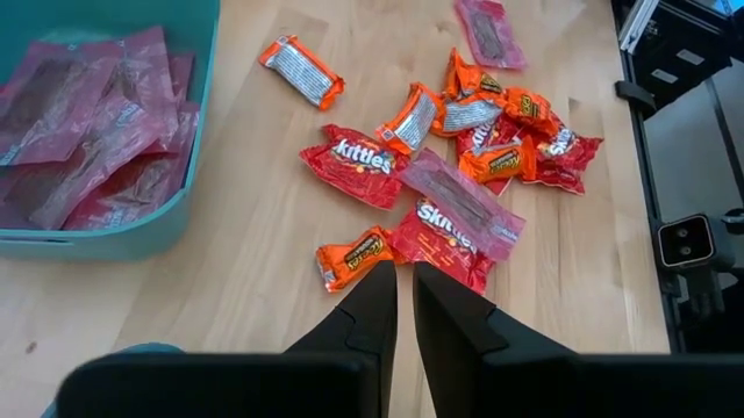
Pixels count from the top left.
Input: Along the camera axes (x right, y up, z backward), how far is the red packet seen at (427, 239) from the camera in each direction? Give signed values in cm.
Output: (3.9, -2.1, -28.6)
